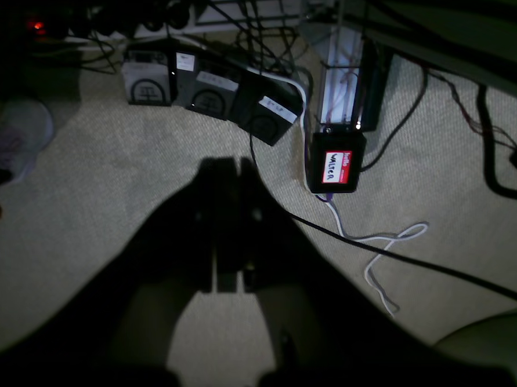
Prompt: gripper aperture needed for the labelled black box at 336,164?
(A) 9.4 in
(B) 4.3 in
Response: B

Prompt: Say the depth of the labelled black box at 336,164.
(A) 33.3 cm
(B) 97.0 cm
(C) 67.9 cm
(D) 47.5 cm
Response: C

